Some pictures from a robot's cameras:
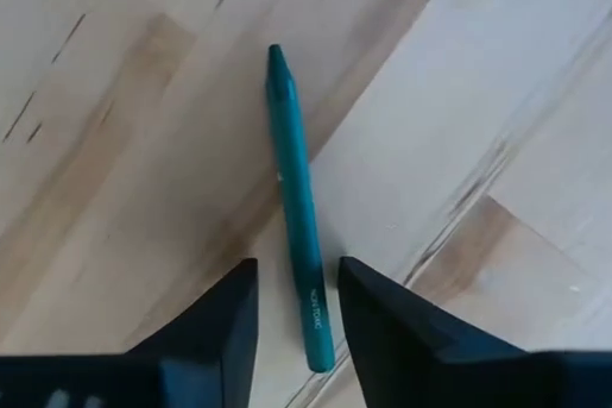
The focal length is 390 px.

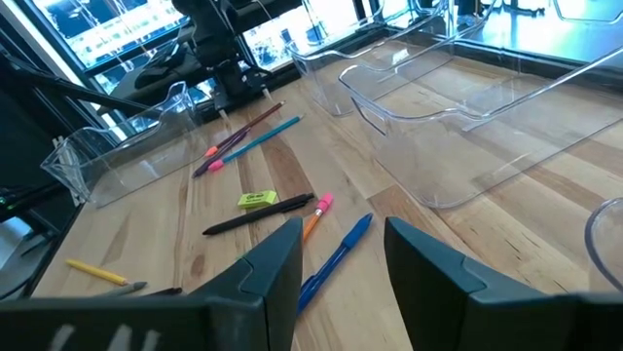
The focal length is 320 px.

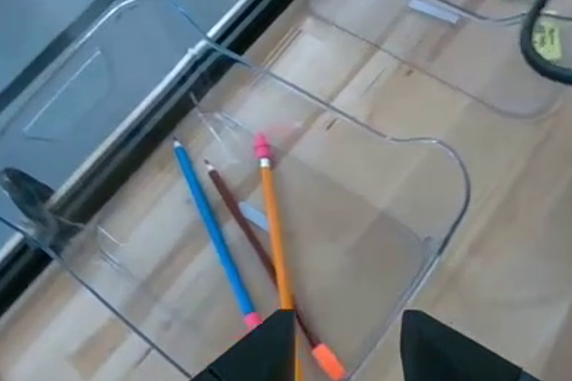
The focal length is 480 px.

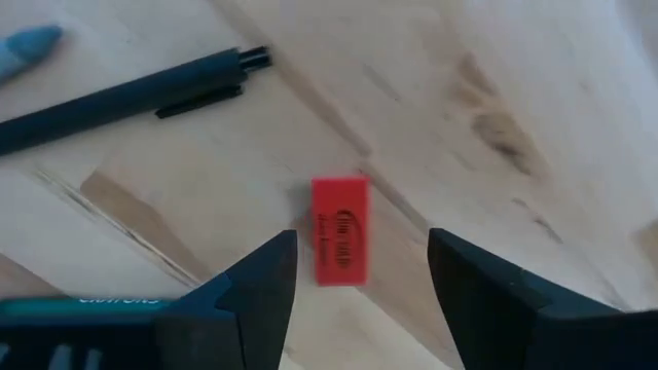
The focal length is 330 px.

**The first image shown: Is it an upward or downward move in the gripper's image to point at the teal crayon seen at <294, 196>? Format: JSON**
{"value": "up"}

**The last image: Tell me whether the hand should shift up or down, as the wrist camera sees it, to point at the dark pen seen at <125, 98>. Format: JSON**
{"value": "up"}

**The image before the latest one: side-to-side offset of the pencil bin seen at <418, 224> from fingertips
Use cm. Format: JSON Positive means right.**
{"right_cm": 6.3}

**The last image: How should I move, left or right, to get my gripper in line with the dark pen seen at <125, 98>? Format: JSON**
{"value": "left"}

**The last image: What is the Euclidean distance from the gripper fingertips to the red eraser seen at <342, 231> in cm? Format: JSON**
{"value_cm": 1.7}

